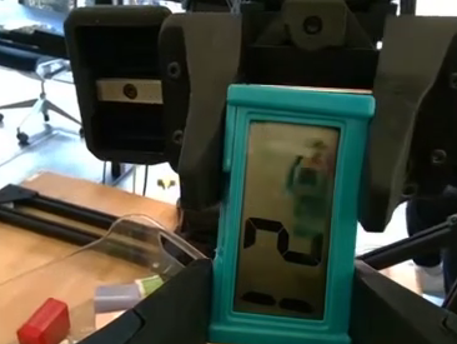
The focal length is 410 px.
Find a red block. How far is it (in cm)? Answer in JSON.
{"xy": [43, 332], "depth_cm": 44.9}
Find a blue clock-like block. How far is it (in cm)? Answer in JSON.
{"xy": [296, 106], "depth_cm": 9.5}
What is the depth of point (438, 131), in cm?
13.5
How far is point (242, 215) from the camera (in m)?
0.099
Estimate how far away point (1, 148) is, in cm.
254.9
